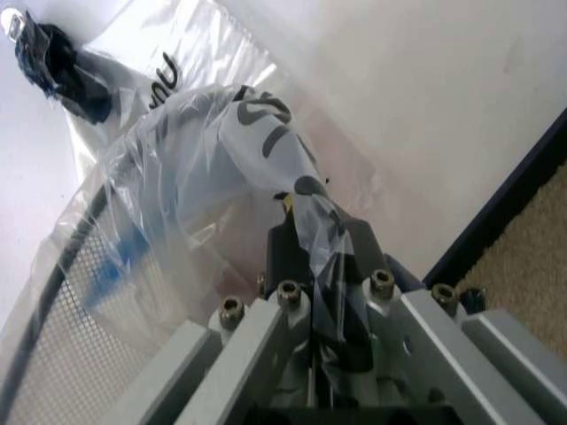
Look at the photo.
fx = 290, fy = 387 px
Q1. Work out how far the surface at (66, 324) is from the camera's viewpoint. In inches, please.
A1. 7.4 in

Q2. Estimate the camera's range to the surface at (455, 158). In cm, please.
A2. 40.3 cm

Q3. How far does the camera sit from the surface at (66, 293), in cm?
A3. 18.6 cm

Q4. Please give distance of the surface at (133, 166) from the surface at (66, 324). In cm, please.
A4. 9.4 cm

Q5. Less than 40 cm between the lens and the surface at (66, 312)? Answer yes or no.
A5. yes

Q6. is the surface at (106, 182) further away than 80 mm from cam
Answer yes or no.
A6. yes

